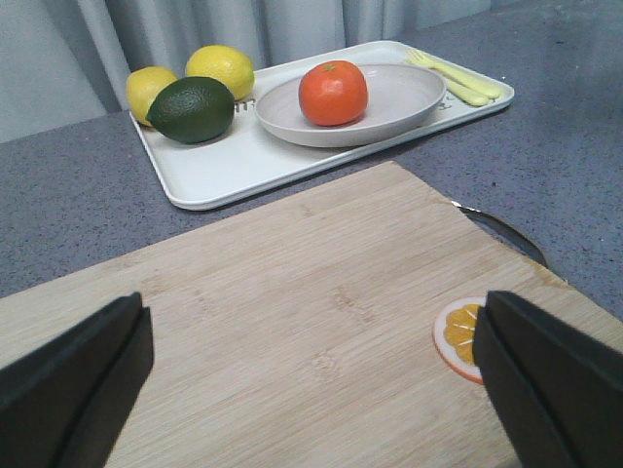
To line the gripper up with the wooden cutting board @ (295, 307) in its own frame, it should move 1 centimeter left and 8 centimeters down.
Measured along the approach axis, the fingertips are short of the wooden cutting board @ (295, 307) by 15 centimeters.
